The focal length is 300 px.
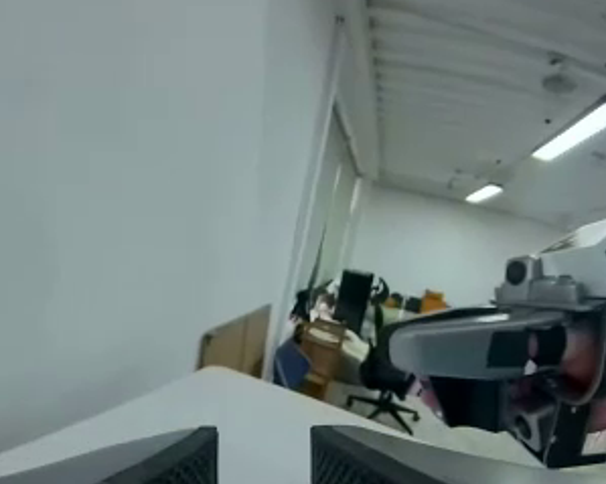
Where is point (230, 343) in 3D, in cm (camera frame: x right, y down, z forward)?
(-26.9, 38.0, 107.9)

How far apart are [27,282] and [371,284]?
12.126 ft

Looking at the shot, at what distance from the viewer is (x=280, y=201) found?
138.0 cm

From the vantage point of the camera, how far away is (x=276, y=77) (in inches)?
41.92

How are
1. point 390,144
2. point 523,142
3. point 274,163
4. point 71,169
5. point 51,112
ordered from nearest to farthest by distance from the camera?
point 51,112 < point 71,169 < point 274,163 < point 523,142 < point 390,144

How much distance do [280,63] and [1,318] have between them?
1142 mm

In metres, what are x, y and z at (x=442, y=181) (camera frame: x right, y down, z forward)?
(2.348, -1.043, 5.048)

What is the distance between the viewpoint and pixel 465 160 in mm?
4015

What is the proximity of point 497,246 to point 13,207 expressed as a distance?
20.279 feet

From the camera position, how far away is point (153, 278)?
634 mm

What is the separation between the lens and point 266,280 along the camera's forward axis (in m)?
1.414

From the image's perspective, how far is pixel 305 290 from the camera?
3164 millimetres

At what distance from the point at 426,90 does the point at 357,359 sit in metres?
2.441

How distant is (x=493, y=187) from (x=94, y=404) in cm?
443.8

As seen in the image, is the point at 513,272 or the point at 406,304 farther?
the point at 406,304

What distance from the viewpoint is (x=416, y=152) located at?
425.8 centimetres

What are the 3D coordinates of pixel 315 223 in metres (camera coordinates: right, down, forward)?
(0.127, -0.190, 3.177)

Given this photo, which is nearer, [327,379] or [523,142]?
[327,379]

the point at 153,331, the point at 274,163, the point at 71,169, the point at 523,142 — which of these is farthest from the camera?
the point at 523,142

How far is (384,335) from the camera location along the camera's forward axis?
0.168 meters

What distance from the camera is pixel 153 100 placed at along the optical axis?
534mm

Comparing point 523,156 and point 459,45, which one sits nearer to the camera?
point 459,45

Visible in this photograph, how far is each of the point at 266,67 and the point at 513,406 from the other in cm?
109.3
